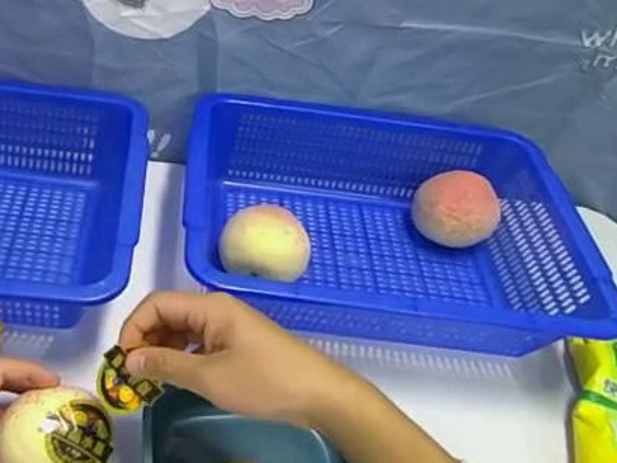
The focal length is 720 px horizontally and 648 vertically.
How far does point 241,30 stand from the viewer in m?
0.662

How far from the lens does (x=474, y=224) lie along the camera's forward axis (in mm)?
747

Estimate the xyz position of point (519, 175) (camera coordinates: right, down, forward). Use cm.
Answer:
(20.2, -6.5, 76.6)

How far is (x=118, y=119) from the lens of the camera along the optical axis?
67.5cm

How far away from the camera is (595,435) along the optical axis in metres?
0.643

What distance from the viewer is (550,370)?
711 millimetres

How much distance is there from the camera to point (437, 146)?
77.4cm

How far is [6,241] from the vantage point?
63.8cm

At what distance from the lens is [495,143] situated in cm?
78.0

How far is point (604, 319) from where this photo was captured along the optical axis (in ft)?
2.050

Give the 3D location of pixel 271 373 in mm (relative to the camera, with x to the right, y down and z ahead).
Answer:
(-23, 87, 430)
